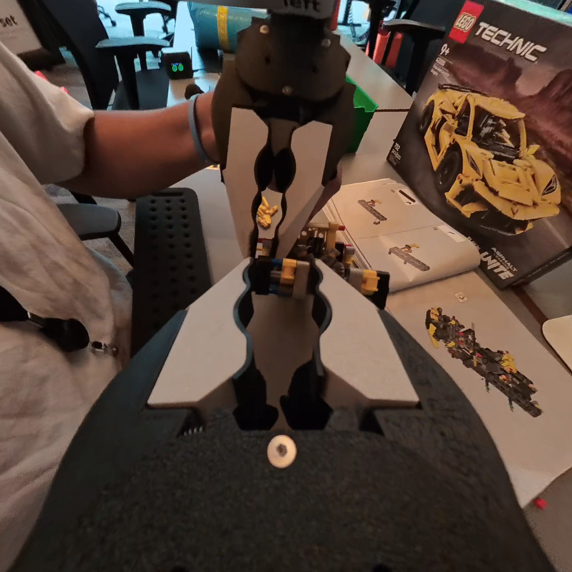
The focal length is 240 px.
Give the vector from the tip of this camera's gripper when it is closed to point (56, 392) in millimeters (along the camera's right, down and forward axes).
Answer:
(-184, 101, 42)

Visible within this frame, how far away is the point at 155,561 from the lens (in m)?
0.037

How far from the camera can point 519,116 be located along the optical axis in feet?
1.079

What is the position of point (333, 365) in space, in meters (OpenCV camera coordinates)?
(0.014, 0.024, 0.072)

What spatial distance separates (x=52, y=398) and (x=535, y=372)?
1.759 feet

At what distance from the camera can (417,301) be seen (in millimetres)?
367

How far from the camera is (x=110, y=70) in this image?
1.073m

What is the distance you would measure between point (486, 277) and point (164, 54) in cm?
98.4

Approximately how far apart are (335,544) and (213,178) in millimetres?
553

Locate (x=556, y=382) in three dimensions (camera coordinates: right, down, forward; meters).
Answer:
(0.358, 0.127, 0.317)

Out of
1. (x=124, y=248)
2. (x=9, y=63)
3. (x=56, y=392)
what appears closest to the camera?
(x=56, y=392)

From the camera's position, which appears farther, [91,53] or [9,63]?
[91,53]

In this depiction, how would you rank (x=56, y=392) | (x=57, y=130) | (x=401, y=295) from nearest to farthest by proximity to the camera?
1. (x=56, y=392)
2. (x=57, y=130)
3. (x=401, y=295)

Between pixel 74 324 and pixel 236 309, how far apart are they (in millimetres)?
231

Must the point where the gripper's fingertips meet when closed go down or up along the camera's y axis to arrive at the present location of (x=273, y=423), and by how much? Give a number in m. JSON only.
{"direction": "down", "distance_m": 0.171}

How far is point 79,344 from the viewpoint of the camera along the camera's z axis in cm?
23.0

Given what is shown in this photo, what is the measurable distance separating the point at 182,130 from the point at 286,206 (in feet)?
0.672

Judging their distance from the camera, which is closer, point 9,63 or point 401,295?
point 9,63

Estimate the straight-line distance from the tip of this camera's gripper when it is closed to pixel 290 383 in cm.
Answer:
19.8

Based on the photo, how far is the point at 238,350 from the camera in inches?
3.04

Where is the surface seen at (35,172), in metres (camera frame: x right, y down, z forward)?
(-0.291, -0.132, 0.279)

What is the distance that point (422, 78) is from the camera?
39.47 inches

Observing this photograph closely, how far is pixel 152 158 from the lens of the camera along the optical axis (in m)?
0.295

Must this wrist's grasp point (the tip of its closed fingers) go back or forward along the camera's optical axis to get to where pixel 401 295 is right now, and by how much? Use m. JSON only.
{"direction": "forward", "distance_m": 0.219}

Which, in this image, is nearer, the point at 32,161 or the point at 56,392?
the point at 56,392

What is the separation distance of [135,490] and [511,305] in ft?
1.681

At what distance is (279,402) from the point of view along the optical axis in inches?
11.17
